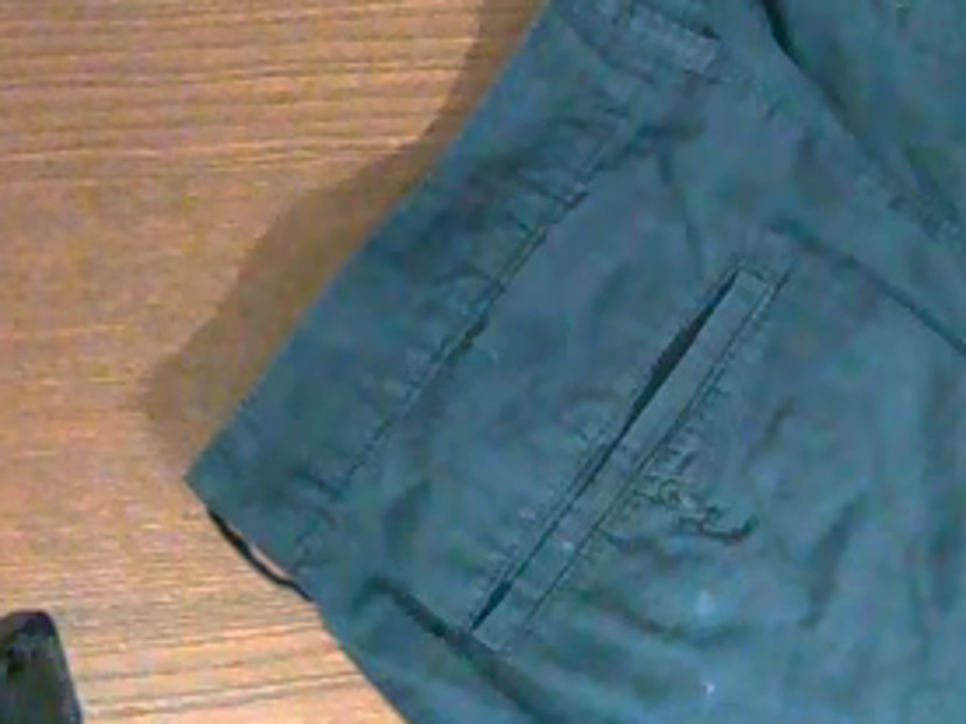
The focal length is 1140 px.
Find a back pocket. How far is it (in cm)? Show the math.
Position in the image: (694, 348)
Opposite edges: (498, 648), (767, 239)
Size in pixels = sqrt((767 - 498)**2 + (648 - 239)**2) = 490 px
True size ~ 15.1 cm
Distance = focal length * true size / size in pixels = 1140 * 15.1 / 490 = 35.1 cm
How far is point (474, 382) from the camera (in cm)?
34.0
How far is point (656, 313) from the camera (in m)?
0.356
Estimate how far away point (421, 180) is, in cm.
35.8
